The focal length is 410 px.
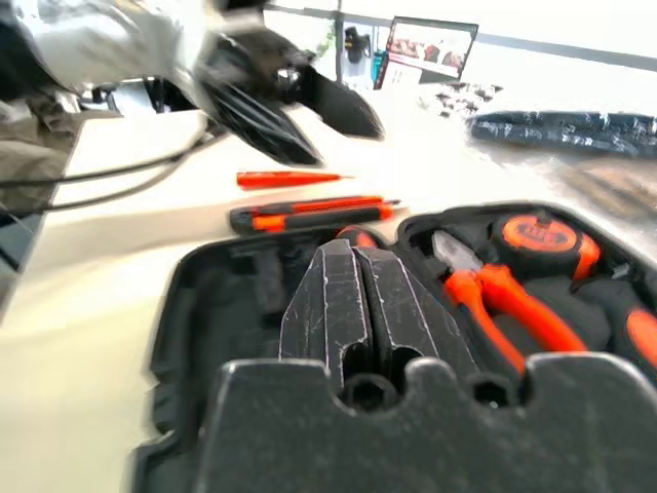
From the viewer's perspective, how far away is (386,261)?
3.18 inches

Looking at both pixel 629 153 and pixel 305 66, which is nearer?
pixel 305 66

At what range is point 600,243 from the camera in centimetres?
26.6

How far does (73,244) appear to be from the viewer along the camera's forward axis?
0.33 meters

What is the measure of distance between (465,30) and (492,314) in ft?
2.83

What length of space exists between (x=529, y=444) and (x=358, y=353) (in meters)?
0.03

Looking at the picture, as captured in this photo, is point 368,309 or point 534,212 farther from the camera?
point 534,212

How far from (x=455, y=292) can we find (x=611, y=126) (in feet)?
1.00

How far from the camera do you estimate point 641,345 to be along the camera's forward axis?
0.20m

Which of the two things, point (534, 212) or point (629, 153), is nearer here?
point (534, 212)

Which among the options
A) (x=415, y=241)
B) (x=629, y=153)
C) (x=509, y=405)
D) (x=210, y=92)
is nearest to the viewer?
(x=509, y=405)

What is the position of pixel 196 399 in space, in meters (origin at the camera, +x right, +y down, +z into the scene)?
(-0.062, 0.075, 0.195)

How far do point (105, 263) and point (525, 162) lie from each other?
0.42 meters

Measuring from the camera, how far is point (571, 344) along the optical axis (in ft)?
0.66

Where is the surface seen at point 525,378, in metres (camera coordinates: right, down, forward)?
(0.026, 0.017, 0.053)

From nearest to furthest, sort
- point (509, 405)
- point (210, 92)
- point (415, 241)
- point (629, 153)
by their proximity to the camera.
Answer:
point (509, 405) → point (210, 92) → point (415, 241) → point (629, 153)

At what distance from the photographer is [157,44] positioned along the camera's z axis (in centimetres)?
25.4

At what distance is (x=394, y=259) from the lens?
0.08 metres

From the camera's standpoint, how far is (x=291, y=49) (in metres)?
0.26

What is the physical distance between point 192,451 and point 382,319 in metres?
0.14

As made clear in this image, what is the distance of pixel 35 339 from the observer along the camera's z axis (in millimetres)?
253

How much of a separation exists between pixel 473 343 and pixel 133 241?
0.904ft

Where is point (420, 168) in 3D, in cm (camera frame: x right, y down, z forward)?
(10.7, -8.6, 45.4)
